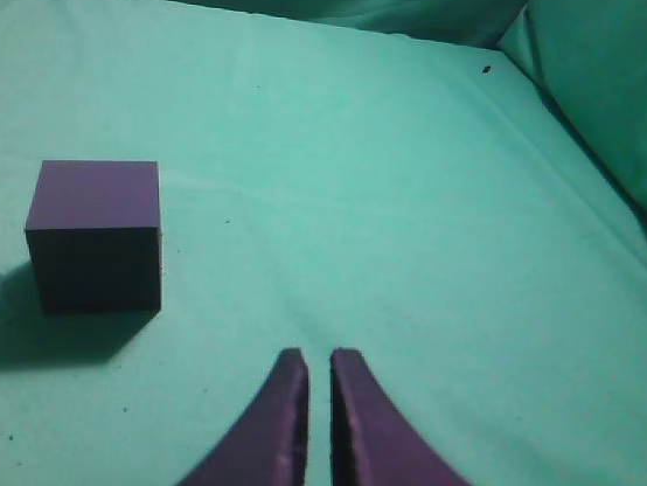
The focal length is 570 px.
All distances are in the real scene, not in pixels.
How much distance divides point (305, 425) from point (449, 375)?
209mm

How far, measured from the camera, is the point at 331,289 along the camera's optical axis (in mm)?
330

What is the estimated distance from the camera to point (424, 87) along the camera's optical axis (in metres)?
0.566

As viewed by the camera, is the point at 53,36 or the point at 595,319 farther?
the point at 53,36

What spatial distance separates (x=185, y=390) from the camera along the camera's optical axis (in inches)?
10.43

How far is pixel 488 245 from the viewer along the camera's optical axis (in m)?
0.383

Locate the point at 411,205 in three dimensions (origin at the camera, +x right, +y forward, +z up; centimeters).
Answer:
(6.3, 40.6, 2.7)

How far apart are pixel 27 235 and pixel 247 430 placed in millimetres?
207

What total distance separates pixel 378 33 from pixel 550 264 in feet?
1.266

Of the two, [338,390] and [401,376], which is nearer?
[338,390]

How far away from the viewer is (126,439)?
24.3 cm

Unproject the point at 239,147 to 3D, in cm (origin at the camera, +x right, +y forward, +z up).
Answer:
(-6.3, 42.8, 7.2)

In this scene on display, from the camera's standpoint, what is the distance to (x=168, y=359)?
276mm

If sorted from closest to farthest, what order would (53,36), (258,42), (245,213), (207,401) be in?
(207,401), (245,213), (53,36), (258,42)

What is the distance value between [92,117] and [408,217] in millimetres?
246

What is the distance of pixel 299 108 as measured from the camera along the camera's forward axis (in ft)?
1.610

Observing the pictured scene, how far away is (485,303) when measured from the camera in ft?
1.116

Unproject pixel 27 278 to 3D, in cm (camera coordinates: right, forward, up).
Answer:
(-15.4, 30.1, -1.8)

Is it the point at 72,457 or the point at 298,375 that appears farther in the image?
the point at 72,457

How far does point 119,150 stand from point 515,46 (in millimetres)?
470

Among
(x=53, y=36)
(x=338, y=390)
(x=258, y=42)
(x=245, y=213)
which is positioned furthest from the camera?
(x=258, y=42)

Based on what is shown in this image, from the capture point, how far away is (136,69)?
0.497 meters
